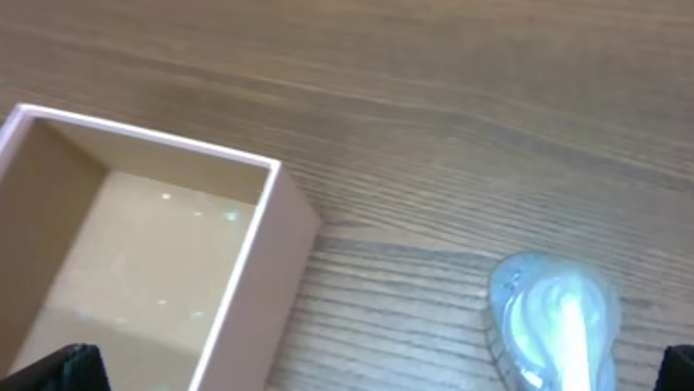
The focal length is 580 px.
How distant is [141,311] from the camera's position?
1.382 ft

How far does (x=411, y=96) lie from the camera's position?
0.444 meters

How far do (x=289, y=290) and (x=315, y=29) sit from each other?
22.6 cm

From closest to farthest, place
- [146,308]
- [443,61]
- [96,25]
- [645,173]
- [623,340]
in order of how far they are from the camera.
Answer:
1. [623,340]
2. [645,173]
3. [146,308]
4. [443,61]
5. [96,25]

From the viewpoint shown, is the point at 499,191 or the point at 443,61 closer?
the point at 499,191

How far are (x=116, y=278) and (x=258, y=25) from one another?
9.32 inches

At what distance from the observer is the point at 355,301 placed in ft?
1.296

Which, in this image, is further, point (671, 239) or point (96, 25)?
point (96, 25)

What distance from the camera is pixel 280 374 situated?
1.271 ft

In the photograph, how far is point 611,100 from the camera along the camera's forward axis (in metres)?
0.413

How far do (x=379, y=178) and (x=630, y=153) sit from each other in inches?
7.03

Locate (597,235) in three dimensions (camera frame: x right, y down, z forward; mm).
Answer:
(168, 27, 381)

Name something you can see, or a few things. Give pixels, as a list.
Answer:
- clear-and-white floss case (556, 335)

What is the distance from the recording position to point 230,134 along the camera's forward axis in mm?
462

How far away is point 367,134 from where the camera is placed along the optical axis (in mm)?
439

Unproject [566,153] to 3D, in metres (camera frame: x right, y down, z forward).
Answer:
(0.157, -0.030, 0.405)

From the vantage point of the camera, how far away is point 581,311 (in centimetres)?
23.8

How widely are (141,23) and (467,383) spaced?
0.412 m
